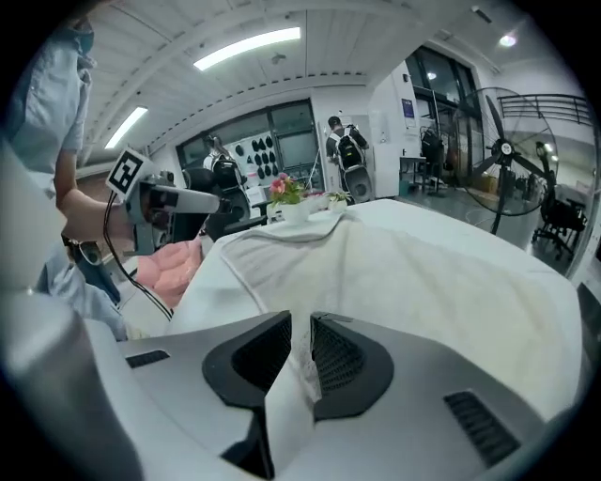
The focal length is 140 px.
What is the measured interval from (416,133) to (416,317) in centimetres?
406.1

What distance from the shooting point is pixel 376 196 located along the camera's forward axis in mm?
2493

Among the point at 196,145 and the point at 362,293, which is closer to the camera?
the point at 362,293

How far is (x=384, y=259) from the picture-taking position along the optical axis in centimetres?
22.1

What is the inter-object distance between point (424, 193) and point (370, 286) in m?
3.593

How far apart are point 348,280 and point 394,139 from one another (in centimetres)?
358.9

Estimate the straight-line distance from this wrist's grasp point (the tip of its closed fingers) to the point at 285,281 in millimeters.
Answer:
114

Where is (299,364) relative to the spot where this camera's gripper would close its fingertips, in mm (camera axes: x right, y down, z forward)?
(5, 60, 2)

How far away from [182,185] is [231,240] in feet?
13.306

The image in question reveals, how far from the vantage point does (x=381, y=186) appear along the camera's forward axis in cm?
238.6

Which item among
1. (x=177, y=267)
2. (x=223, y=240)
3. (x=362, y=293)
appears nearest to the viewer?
(x=362, y=293)

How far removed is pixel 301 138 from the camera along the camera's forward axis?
8.891 feet

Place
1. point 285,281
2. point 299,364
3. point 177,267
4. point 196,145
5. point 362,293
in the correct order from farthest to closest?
point 196,145, point 177,267, point 285,281, point 362,293, point 299,364

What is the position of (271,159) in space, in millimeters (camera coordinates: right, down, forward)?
(-667, -1907, 2911)

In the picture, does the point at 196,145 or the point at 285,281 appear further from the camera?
the point at 196,145

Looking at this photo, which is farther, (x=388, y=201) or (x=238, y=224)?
(x=238, y=224)

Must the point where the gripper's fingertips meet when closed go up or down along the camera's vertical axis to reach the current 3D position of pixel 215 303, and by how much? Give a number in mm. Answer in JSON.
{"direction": "down", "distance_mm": 41}

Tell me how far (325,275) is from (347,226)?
187 mm

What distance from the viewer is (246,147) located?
2.776m

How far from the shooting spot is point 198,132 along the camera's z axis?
246.6 centimetres

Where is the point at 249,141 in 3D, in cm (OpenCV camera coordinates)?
(-118.4, -232.4, 272.3)

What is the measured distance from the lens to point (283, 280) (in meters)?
0.222

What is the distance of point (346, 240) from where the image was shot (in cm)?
29.6

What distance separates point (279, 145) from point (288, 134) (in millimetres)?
311

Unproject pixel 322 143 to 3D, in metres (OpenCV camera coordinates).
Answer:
(0.377, -1.778, 2.204)

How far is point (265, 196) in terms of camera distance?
2.909 m

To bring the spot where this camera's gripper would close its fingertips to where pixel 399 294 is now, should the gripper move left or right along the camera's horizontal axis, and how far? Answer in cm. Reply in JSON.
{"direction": "right", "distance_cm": 13.2}
